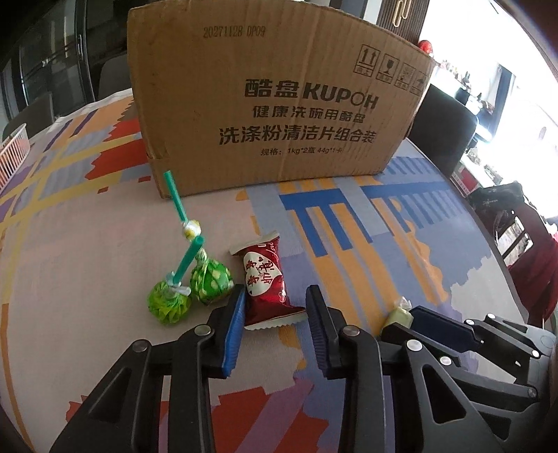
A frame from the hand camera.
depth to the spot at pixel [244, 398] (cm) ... 9
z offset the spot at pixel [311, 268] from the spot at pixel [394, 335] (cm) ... 4
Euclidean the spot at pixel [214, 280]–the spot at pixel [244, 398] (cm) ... 7
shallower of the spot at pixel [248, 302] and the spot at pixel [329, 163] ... spot at pixel [248, 302]
